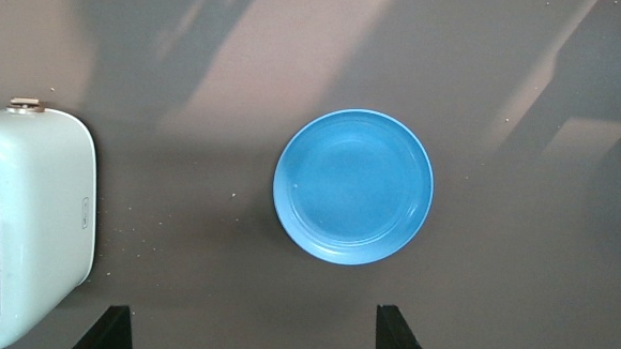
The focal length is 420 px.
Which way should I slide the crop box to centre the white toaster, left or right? left
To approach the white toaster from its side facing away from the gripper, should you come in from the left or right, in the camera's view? left
